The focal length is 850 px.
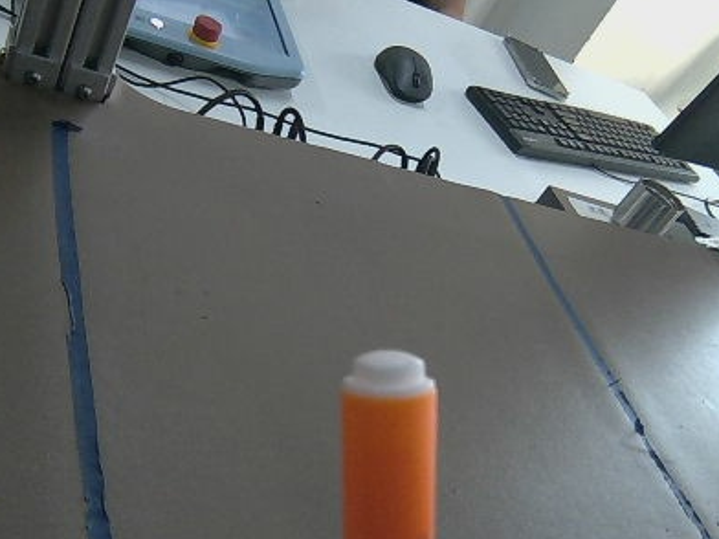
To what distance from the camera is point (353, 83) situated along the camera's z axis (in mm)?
1069

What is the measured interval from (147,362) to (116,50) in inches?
8.98

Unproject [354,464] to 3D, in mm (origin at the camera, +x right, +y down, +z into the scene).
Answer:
(-1, 30, 129)

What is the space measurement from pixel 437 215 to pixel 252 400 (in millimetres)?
302

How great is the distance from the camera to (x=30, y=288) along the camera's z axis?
430 millimetres

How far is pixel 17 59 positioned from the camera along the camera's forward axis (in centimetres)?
53.4

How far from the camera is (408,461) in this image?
12.7 centimetres

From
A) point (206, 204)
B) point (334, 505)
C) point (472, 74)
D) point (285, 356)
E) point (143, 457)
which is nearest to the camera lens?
point (143, 457)

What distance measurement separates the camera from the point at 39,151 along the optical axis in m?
0.52

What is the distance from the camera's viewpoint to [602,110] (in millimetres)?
1462

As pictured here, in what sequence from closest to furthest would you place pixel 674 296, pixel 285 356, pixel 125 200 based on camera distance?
pixel 285 356 < pixel 125 200 < pixel 674 296

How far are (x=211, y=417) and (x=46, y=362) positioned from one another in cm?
8.4

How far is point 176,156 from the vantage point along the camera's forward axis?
58.2cm

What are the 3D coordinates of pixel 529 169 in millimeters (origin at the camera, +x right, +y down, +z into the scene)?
(220, -129, 1131)

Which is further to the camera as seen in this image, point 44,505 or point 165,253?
point 165,253

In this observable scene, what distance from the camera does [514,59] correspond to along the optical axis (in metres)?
1.44

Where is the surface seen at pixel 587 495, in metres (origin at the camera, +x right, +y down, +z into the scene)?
(0.141, 0.140, 0.525)

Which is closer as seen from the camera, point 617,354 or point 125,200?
point 125,200

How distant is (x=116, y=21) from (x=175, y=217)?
12.7 cm

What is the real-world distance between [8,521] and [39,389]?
7.2cm

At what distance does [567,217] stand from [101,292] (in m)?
0.50

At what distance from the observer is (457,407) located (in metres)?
0.53
